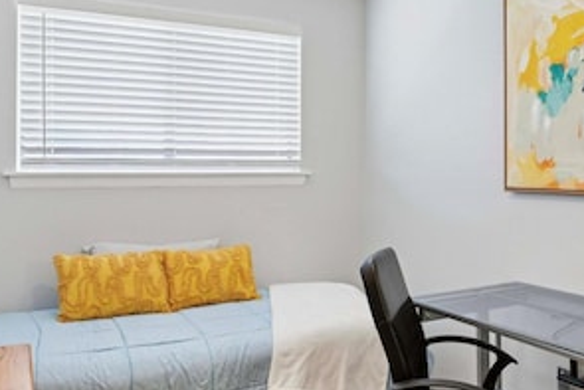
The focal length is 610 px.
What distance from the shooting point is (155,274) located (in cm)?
329

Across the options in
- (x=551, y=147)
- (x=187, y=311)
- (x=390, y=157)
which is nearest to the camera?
(x=551, y=147)

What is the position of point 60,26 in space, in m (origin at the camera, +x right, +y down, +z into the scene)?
(-1.26, -0.93, 3.46)

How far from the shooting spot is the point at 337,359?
277 cm

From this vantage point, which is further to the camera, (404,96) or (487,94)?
(404,96)

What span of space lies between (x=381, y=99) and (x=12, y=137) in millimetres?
2161

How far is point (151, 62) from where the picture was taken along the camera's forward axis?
3638mm

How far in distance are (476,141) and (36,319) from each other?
7.79 feet

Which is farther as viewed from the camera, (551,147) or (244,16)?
(244,16)

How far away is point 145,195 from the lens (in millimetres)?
3641

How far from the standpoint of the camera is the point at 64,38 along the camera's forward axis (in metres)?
3.47

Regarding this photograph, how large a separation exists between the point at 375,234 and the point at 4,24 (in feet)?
8.07

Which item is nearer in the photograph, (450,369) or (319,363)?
(319,363)

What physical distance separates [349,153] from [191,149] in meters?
1.07

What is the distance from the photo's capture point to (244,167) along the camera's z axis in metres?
3.88

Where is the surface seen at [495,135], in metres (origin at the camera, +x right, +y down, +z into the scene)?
(1.02, -0.30, 2.92)

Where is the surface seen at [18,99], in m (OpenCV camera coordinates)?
(-1.45, -0.51, 3.40)

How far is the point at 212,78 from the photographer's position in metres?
3.80

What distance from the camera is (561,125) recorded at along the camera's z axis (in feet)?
8.23

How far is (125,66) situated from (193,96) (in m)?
0.42

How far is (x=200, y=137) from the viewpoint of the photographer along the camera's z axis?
3.78 metres

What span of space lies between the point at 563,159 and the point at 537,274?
1.82 ft

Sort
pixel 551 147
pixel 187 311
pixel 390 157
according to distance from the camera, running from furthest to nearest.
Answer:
pixel 390 157 > pixel 187 311 > pixel 551 147
